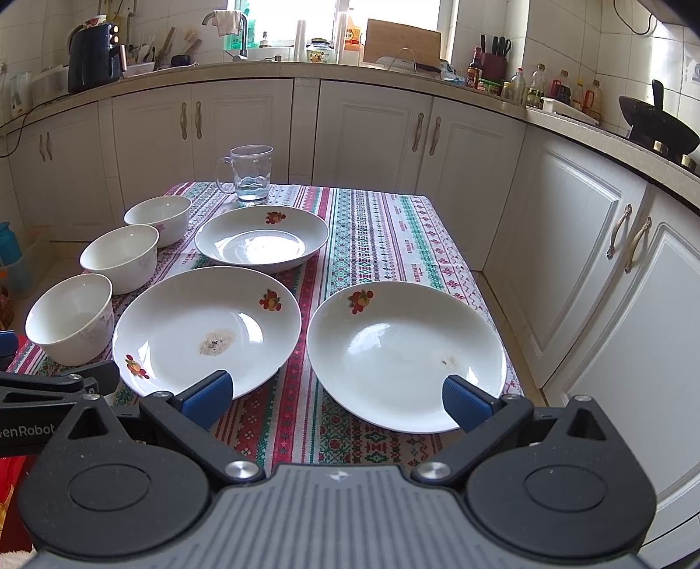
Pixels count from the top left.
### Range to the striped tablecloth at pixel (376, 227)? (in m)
about 0.527 m

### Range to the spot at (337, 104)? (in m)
about 0.949 m

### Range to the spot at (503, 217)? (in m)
about 1.153 m

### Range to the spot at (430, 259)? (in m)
about 0.460 m

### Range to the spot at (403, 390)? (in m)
about 0.272 m

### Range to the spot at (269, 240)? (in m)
about 0.457 m

